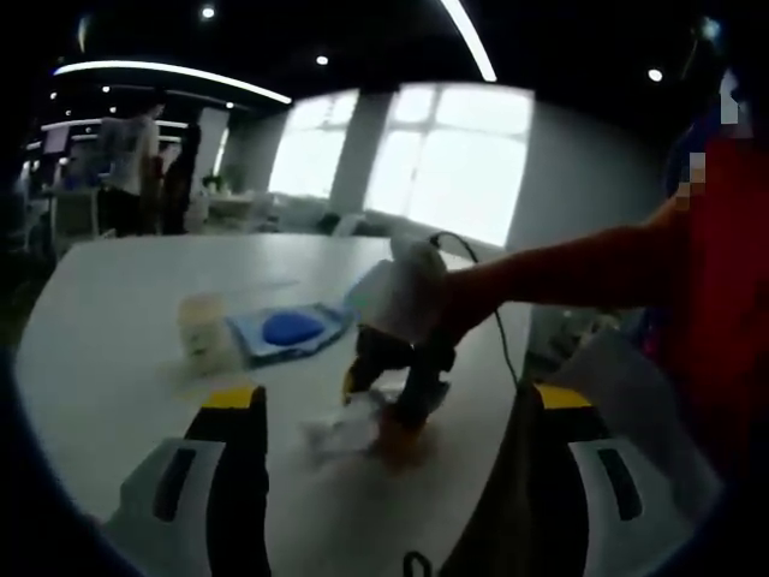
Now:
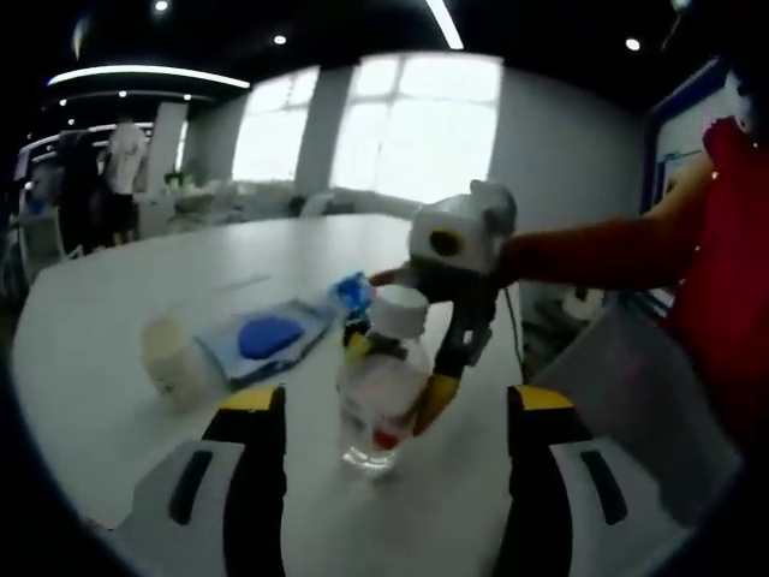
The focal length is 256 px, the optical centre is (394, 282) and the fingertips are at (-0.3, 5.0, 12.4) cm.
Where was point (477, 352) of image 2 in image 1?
[451, 361]
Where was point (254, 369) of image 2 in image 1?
[275, 352]
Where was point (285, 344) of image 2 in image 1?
[306, 337]
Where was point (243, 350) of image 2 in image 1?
[266, 336]
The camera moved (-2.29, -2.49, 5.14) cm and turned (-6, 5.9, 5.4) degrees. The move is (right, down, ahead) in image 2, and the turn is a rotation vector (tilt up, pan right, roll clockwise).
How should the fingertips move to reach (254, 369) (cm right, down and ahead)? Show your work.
In image 1: (275, 352)
Lens distortion: too large to triangulate
Estimated depth ≈ 26.2 cm
Right of the camera ≈ -17.0 cm
Down from the camera ≈ 10.6 cm
From the fingertips = (right, down, depth) - fingertips = (-17.0, 10.6, 26.2) - (-0.3, 5.0, 12.4) = (-16.7, 5.6, 13.8) cm
Between the fingers? no
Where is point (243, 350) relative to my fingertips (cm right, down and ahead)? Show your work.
In image 1: (266, 336)
Lens distortion: too large to triangulate
Estimated depth ≈ 28.4 cm
Right of the camera ≈ -19.9 cm
Down from the camera ≈ 9.0 cm
From the fingertips = (right, down, depth) - fingertips = (-19.9, 9.0, 28.4) - (-0.3, 5.0, 12.4) = (-19.6, 4.0, 16.0) cm
Between the fingers? no
